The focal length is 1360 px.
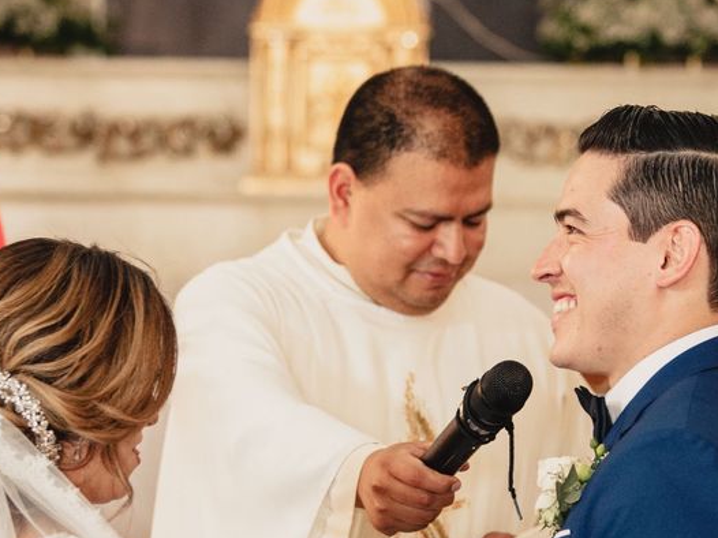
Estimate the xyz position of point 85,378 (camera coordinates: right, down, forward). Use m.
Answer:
(-0.43, 0.17, 2.13)

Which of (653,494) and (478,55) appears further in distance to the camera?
(478,55)

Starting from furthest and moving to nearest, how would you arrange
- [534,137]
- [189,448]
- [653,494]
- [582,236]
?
[534,137] → [189,448] → [582,236] → [653,494]

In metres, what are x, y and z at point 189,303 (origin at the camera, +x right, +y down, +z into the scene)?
(-0.44, 0.09, 3.56)

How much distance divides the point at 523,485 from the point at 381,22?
4050 mm

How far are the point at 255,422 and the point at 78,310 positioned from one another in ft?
3.42

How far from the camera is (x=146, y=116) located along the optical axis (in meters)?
7.31

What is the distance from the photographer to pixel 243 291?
3.57m

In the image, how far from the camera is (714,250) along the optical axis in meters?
2.16

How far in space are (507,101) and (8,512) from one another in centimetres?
547

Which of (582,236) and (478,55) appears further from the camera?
(478,55)

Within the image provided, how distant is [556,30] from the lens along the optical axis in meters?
7.52

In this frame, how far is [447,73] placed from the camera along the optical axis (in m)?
3.56

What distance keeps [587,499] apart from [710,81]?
5.47 meters

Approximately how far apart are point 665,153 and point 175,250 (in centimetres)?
526

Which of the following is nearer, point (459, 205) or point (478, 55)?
point (459, 205)

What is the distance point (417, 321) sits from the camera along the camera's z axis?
3.75 metres

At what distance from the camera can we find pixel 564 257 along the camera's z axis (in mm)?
2311

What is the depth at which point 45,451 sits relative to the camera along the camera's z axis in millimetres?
2141

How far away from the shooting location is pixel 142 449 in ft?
12.5

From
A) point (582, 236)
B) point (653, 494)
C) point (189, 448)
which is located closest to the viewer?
point (653, 494)

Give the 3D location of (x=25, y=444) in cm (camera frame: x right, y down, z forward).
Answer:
(-52, 27, 211)

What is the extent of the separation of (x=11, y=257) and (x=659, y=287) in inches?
41.1
